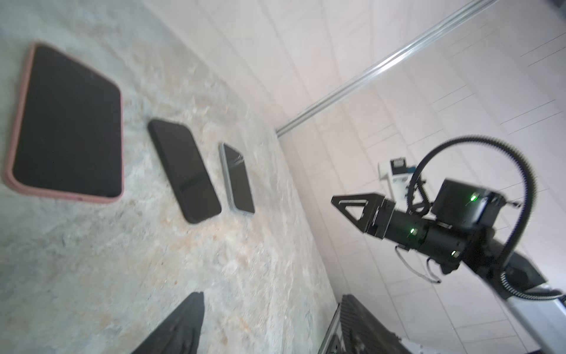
Which way does the pink phone case @ [85, 198] travel if it's shoved inward, toward the photo's middle, left or right?
Answer: right
If the pink phone case @ [85, 198] swapped spots with whatever lies at the centre of the frame, would the centre item head right or left?
Answer: left
